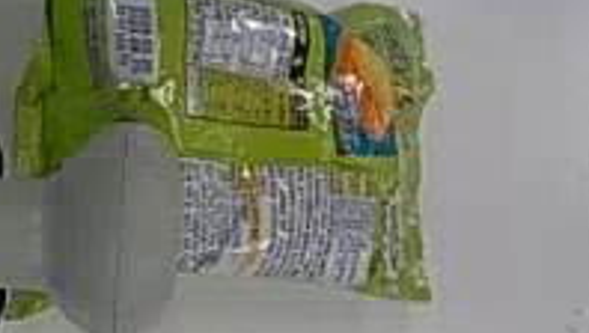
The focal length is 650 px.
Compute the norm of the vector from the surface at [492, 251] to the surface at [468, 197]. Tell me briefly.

4.3 centimeters or so.

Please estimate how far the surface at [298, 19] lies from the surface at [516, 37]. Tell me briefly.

That's roughly 24.3 centimeters.

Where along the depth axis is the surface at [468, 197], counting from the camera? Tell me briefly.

About 44.8 centimeters from the camera.

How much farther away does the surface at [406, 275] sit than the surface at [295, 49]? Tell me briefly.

By about 5.8 centimeters.

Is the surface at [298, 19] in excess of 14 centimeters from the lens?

yes

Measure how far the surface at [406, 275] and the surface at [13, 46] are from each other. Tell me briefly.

Roughly 23.1 centimeters.

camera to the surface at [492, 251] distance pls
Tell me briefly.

Looks like 45.7 centimeters.

